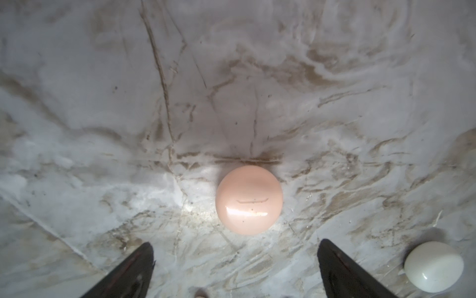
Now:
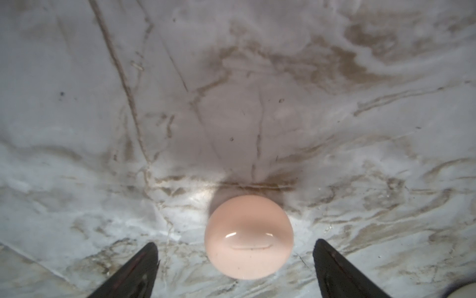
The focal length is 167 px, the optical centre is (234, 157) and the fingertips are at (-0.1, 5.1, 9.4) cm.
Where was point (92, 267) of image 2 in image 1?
[111, 242]
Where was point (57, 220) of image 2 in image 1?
[89, 194]
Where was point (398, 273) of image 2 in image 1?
[366, 237]
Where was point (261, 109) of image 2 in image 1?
[256, 101]
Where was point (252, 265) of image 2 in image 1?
[253, 218]
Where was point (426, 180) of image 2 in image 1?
[372, 155]
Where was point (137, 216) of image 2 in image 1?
[158, 188]
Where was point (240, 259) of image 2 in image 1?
[244, 212]
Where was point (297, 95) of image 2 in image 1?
[280, 92]
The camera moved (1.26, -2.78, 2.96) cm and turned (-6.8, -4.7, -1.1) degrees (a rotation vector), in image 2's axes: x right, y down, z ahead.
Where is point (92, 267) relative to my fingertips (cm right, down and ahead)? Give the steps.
In image 1: (111, 242)
Lens distortion: small
Without the rotation = (111, 242) rotated by (6.8, 4.7, 1.1) degrees = (135, 213)
Disparity in y = 213 − 267 = -54 px
Pixels from centre = 213 − 157 = 56 px
Depth = (focal length × move down − pixels from centre × move ahead) ÷ disparity = (167 × (-2.78) − 56 × 2.96) ÷ (-54) = (-464.26 − 165.76) ÷ (-54) = -630.02 ÷ (-54) = 11.7 cm
Right of the camera ≈ -10.0 cm
Down from the camera ≈ 7.2 cm
Offset = (right, down, depth) − fingertips = (-10.0, 7.2, 11.7) − (-0.1, 5.1, 9.4) = (-9.9, 2.1, 2.3) cm
Would closing now pinch that exact spot? no
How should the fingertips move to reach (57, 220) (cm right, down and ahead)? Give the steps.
In image 1: (89, 194)
Lens distortion: small
Without the rotation = (89, 194) rotated by (6.8, 4.7, 1.1) degrees = (113, 170)
Disparity in x = 113 − 57 = 56 px
Pixels from centre = 113 − 234 = -121 px
Depth = (focal length × move right − pixels from centre × move ahead) ÷ disparity = (167 × 1.26 − (-121) × 2.96) ÷ 56 = (210.42 − (-358.16)) ÷ 56 = 568.58 ÷ 56 = 10.2 cm
Right of the camera ≈ -10.9 cm
Down from the camera ≈ 3.6 cm
Offset = (right, down, depth) − fingertips = (-10.9, 3.6, 10.2) − (-0.1, 5.1, 9.4) = (-10.8, -1.5, 0.8) cm
Would closing now pinch that exact spot? no
